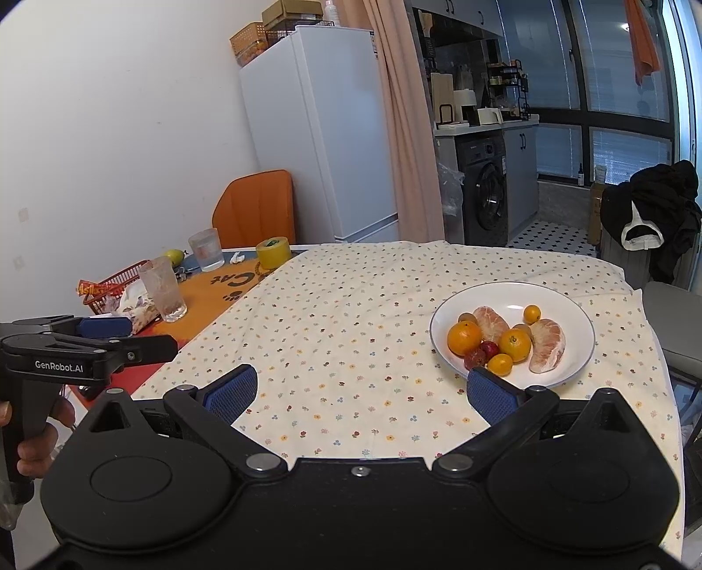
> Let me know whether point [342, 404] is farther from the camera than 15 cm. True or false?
true
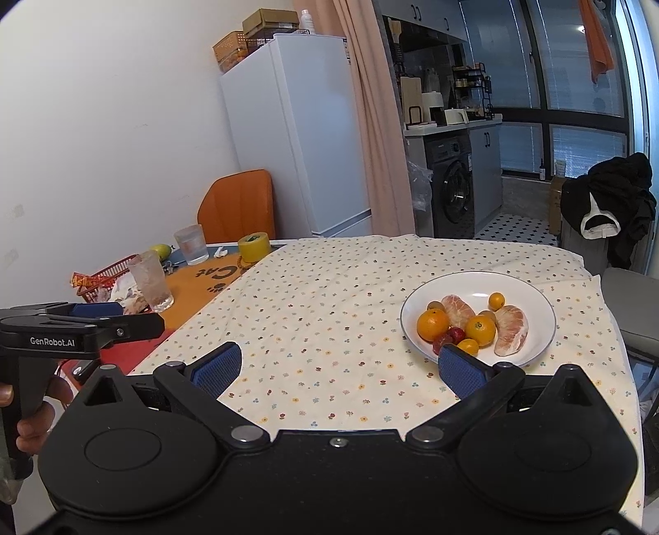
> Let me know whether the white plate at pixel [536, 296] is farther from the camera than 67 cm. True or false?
false
